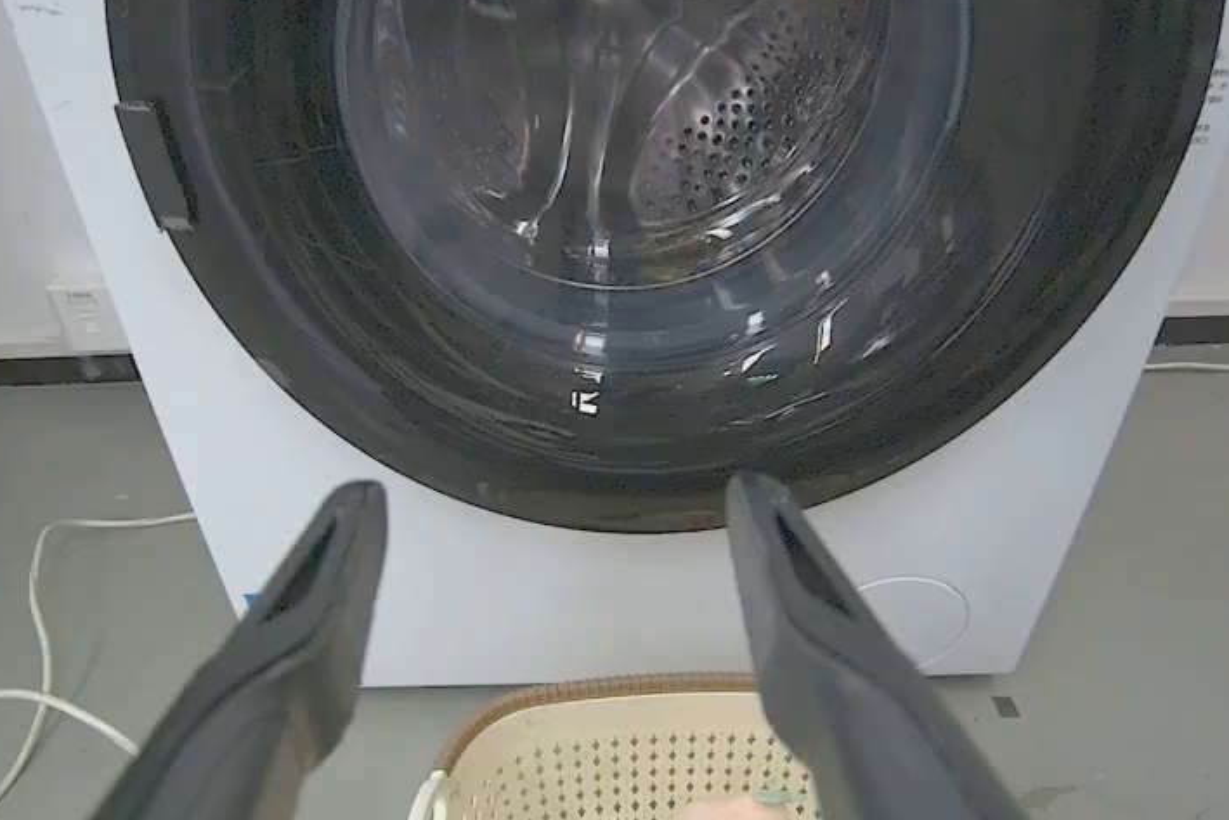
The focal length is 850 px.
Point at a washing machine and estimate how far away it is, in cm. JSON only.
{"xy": [666, 160], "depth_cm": 46.4}
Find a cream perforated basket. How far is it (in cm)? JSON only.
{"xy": [565, 775], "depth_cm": 55.1}
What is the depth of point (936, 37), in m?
0.405
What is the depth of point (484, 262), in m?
0.490
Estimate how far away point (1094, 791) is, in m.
0.611
